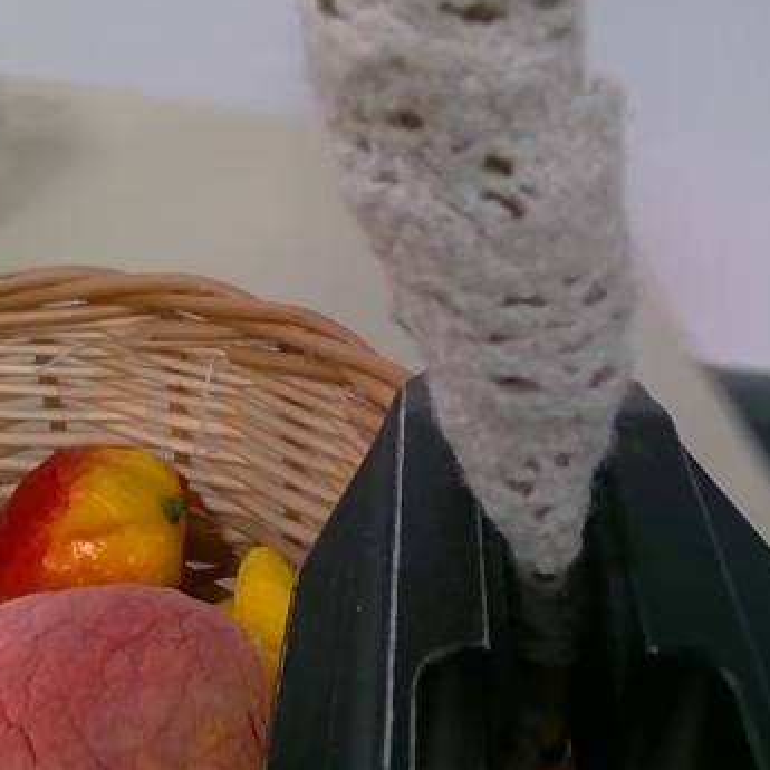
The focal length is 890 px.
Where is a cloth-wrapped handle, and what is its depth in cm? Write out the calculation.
Location: (483, 235)
Opposite edges: (365, 231), (623, 166)
Apparent span = sqrt((623 - 365)^2 + (231 - 166)^2) = 266 px
Real span ≈ 1.8 cm
Depth = focal length * real span / apparent span = 890 * 1.8 / 266 = 6.0 cm
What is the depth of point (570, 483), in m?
0.062
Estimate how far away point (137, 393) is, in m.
0.219
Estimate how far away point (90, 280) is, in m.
0.205
